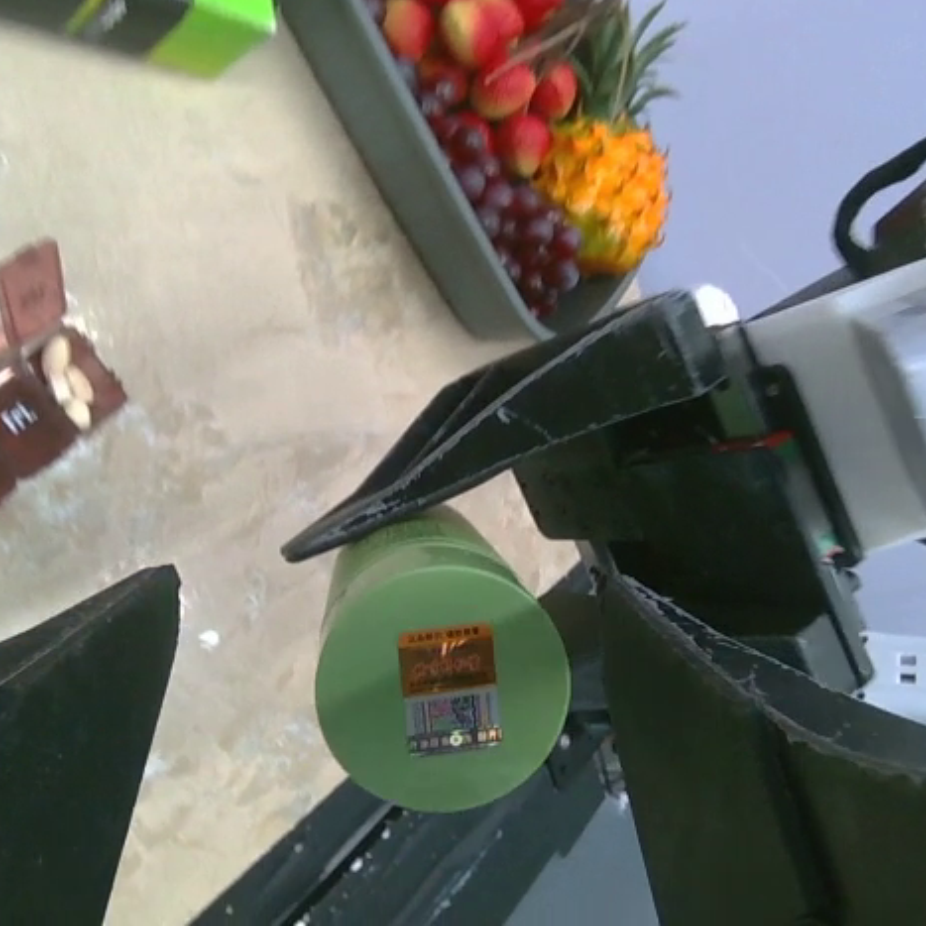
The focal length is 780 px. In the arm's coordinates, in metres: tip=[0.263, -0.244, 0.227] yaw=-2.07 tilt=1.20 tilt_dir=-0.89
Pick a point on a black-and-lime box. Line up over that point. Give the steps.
Black-and-lime box: pixel (183, 22)
Going straight down, the gripper lands at: (384, 583)
Offset right in the image ≈ 0.032 m (measured parallel to the ground, though from here the point appears left of the landing spot)
Offset up in the image ≈ 0.246 m
Image right, in the arm's axes = (cos(yaw), sin(yaw)) = (cos(-2.07), sin(-2.07)) = (-0.479, -0.878)
Image up, in the arm's axes = (-sin(yaw), cos(yaw)) = (0.878, -0.479)
Move = offset right × image right + offset up × image up = 0.032 × (-0.479, -0.878) + 0.246 × (0.878, -0.479) = (0.201, -0.146) m
Target = tip + move = (0.263, -0.244) + (0.201, -0.146) = (0.464, -0.390) m
Length of the move = √(0.201² + (-0.146)²) = 0.248 m
Lined up before moving (within 0.02 m)? 0.248 ≥ 0.02, so no
